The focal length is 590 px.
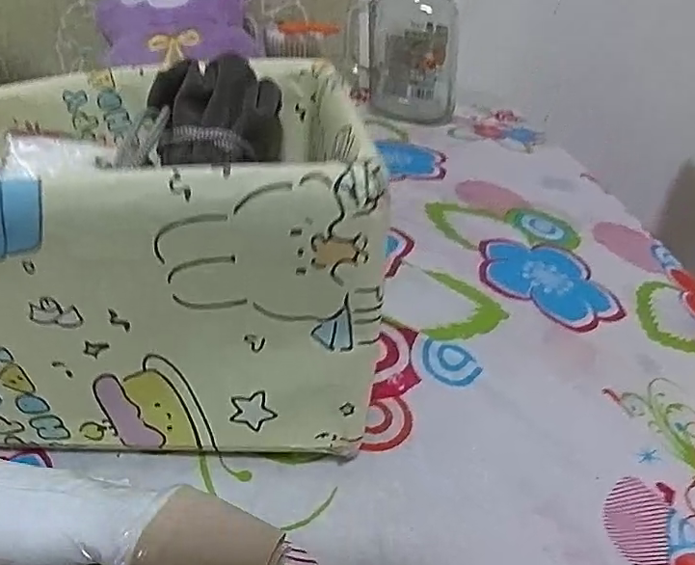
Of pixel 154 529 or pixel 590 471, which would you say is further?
pixel 590 471

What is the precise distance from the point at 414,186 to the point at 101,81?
0.686 feet

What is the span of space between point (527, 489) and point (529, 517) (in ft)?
0.038

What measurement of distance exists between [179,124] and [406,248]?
0.139m

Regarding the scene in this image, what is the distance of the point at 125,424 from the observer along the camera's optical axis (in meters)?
0.169

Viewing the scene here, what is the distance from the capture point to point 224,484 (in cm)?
17.4

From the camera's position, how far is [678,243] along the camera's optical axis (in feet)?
2.601

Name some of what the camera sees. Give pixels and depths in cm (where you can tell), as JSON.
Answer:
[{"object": "round table", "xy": [624, 547], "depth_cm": 16.8}, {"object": "pale yellow cartoon-print box", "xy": [93, 312], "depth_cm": 14.6}, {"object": "clear packet", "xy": [51, 152]}]

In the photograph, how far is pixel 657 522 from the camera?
0.582 feet

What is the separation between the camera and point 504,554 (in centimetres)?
16.2

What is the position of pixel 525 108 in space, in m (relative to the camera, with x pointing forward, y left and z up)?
(0.675, -0.221, 0.214)

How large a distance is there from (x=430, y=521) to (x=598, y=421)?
8.9cm

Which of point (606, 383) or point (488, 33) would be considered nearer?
point (606, 383)

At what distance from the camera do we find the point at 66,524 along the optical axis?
0.341 ft

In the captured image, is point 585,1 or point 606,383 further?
point 585,1

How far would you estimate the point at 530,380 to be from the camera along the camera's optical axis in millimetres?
233

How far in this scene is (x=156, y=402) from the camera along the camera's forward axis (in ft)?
0.543

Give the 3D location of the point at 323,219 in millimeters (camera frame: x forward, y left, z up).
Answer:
(139, 5, 15)
